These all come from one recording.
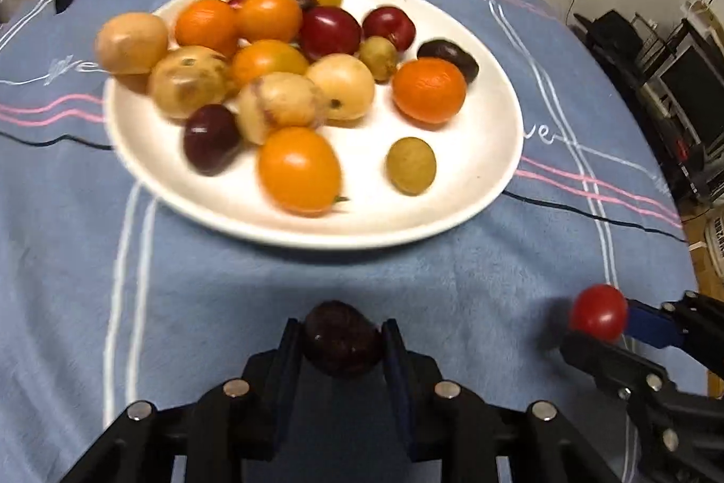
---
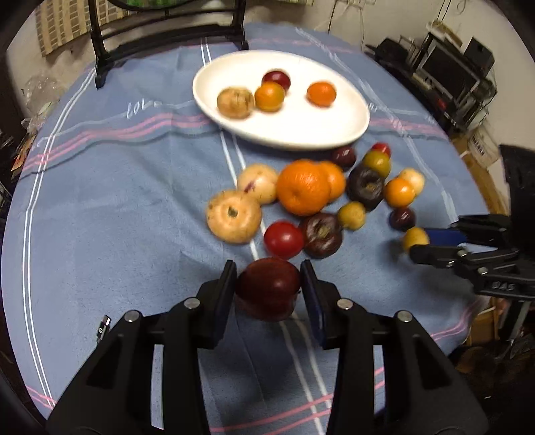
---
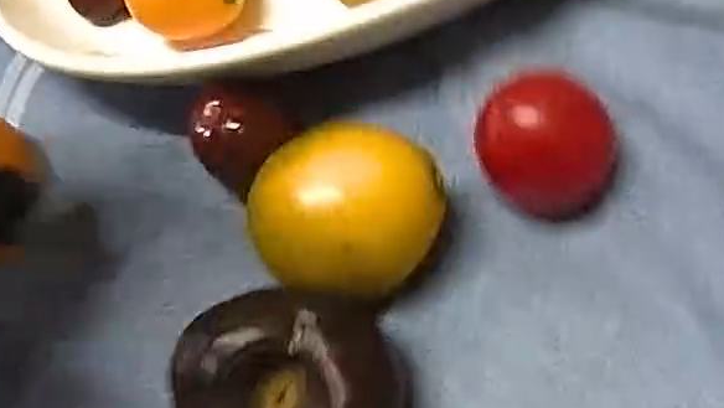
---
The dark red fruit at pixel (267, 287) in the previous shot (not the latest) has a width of 0.035 m.
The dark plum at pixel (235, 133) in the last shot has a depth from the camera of 0.179 m.
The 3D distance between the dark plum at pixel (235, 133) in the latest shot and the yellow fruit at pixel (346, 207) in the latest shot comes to 0.045 m.
